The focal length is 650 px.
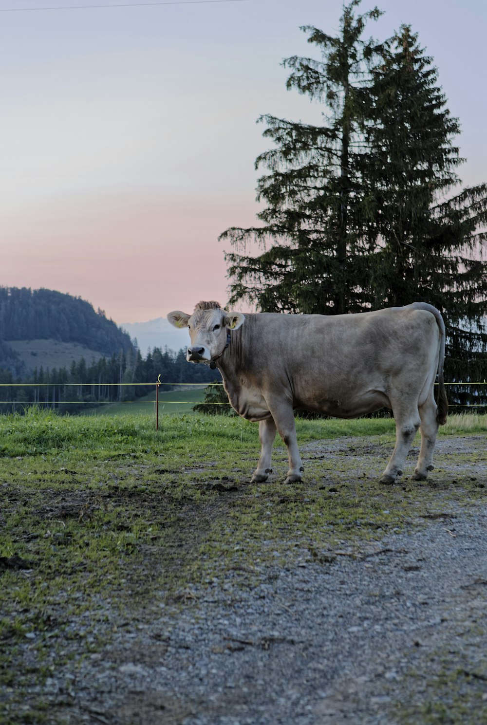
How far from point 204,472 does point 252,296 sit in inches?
741

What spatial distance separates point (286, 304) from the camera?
27.4 m

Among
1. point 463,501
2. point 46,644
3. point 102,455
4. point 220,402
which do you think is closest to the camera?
point 46,644

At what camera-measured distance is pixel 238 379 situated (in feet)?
27.6

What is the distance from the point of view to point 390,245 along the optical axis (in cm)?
2609

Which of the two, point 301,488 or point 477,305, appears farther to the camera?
point 477,305

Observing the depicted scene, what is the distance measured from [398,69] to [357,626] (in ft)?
94.2

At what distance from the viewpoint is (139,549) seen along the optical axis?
5.03m

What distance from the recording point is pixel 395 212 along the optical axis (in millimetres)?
27078

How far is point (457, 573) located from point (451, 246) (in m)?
26.7

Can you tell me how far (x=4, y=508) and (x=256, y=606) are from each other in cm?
363

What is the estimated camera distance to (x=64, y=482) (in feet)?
26.8

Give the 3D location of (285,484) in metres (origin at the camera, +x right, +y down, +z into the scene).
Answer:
(0.51, 1.47, 7.83)

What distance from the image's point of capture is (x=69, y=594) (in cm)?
403

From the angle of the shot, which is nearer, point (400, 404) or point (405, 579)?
point (405, 579)

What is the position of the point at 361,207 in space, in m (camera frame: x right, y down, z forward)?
(4.72, -6.24, 26.12)

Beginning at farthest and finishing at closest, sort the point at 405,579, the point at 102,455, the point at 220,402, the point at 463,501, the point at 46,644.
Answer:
the point at 220,402
the point at 102,455
the point at 463,501
the point at 405,579
the point at 46,644

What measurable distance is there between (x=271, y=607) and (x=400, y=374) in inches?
183

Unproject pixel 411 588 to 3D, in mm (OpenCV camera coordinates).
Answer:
(1073, 1444, 4148)

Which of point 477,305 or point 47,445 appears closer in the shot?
point 47,445

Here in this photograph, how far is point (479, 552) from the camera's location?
499 cm

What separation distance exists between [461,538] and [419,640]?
2.19 m

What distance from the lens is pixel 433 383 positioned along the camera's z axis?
844 cm
